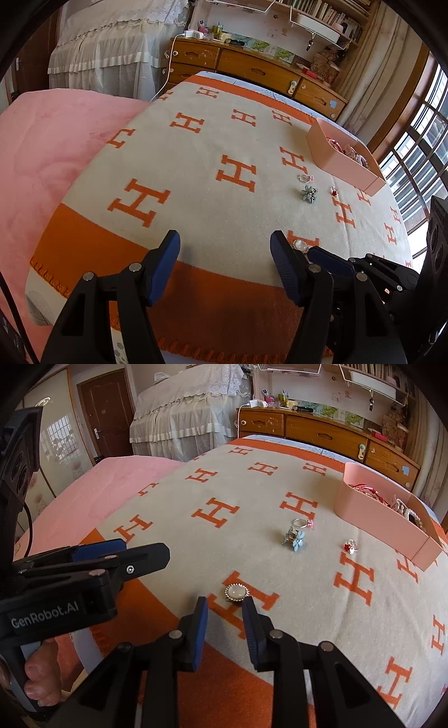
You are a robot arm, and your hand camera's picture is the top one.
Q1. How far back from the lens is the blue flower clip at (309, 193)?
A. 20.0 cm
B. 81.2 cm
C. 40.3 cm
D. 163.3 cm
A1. A. 20.0 cm

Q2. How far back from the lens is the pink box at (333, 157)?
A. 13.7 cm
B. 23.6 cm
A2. B. 23.6 cm

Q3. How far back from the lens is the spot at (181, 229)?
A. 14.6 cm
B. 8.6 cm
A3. A. 14.6 cm

